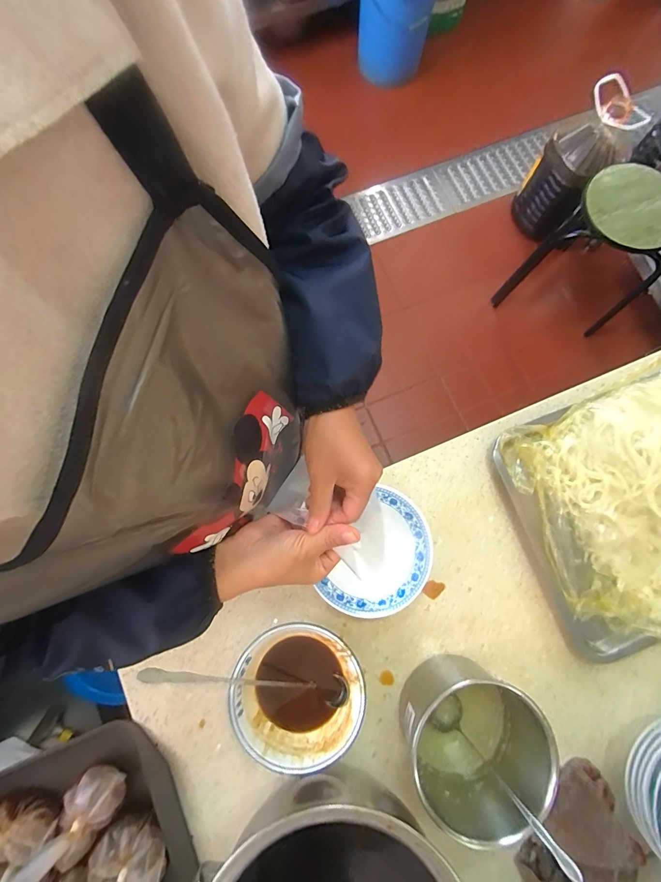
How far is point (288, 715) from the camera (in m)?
0.444
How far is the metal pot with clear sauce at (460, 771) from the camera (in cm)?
45.2
